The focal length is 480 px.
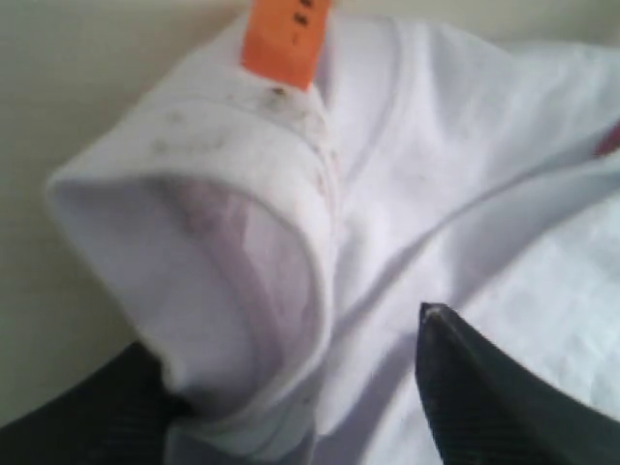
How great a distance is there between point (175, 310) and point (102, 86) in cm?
5.1

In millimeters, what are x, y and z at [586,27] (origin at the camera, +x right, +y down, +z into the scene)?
(91, -60, 158)

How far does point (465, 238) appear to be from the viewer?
161mm

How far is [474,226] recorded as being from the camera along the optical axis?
0.162 metres

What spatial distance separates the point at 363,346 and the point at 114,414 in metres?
0.092

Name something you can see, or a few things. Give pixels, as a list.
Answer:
- orange tag (285, 39)

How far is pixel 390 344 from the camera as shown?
153 millimetres

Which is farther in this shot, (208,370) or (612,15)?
(612,15)

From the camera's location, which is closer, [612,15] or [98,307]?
[98,307]

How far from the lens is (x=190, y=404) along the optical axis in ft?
0.316

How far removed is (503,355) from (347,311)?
2.49 inches

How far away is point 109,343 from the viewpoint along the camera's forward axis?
11.3 cm

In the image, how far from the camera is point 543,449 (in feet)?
0.201

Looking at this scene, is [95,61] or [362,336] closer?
[95,61]

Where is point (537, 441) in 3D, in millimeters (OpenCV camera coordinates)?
(30, 30, 63)

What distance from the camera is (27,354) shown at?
106 mm

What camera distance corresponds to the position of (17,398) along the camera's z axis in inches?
4.19

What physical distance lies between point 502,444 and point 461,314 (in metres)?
0.088
